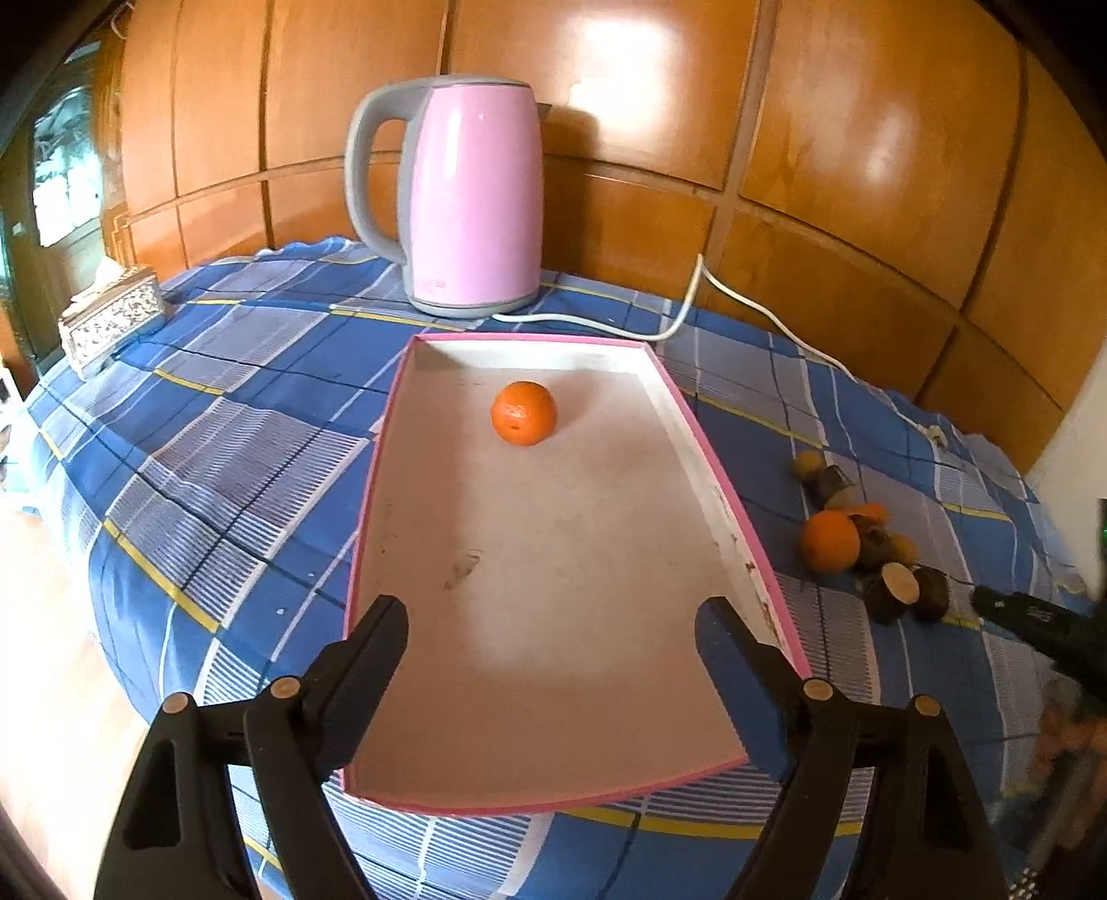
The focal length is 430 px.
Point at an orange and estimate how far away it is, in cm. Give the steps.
Position in the image: (524, 410)
Edges: (490, 413), (556, 413)
Span in pixels = 556 - 490 = 66 px
Real span ≈ 3.8 cm
Distance from the camera = focal length * real span / span in pixels = 430 * 3.8 / 66 = 24.8 cm
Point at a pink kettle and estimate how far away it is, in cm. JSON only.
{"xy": [467, 248], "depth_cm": 33.2}
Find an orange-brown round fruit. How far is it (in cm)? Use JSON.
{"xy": [828, 542], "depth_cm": 20.7}
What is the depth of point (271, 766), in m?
0.04
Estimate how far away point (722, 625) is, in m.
0.09
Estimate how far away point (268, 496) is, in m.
0.21
